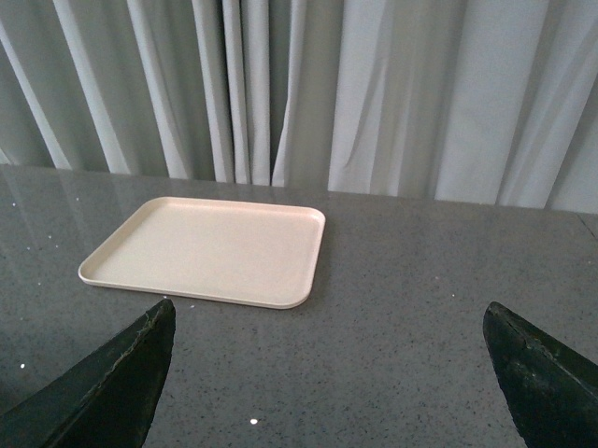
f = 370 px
- spatial distance the surface at [193, 416] to the surface at [443, 19]: 571 mm
- the surface at [247, 301] distance from lens: 437 mm
- the surface at [193, 416] depth: 325 mm
- the surface at [272, 170] observed depth: 704 mm
